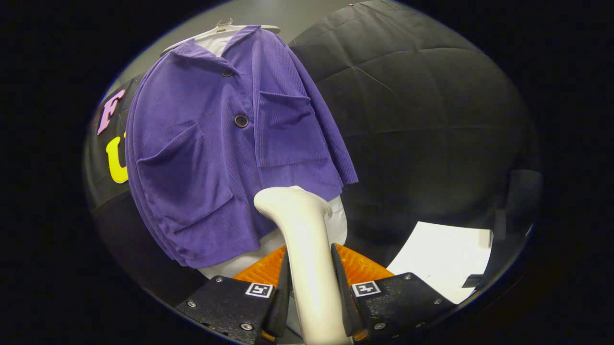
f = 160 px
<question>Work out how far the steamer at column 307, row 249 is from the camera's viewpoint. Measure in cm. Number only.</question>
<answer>11.2</answer>
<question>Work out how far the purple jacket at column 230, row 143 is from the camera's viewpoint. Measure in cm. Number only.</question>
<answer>18.8</answer>
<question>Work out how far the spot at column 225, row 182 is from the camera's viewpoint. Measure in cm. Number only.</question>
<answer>18.9</answer>
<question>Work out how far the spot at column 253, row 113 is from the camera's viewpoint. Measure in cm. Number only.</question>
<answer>19.7</answer>
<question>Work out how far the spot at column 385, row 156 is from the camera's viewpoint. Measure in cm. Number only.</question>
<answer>61.9</answer>
